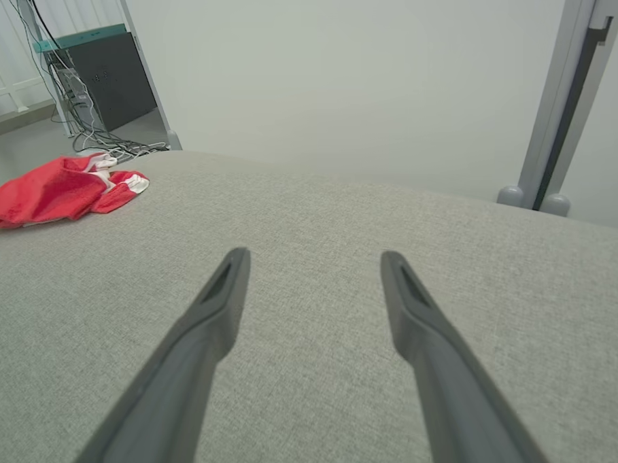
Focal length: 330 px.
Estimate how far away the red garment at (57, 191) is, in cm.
39.8
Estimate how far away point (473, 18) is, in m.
0.48
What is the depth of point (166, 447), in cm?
5.4
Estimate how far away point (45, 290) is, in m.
0.29
